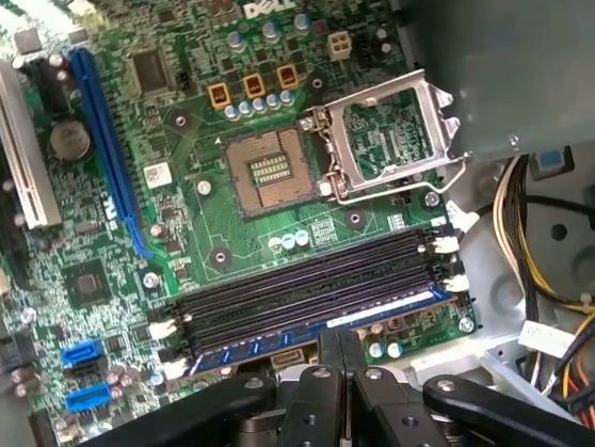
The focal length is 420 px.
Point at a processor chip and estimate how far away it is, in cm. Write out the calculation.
Pixel: (269, 164)
Endpoints: (259, 133), (280, 208)
Size in the image = √((280 − 259)² + (208 − 133)²) = 78 px
Real size ≈ 4.1 cm
Depth = focal length × real size ÷ size in the image = 420 × 4.1 ÷ 78 = 22.1 cm
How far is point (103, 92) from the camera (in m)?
0.22
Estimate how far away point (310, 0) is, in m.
0.22
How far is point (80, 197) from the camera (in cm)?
22.0
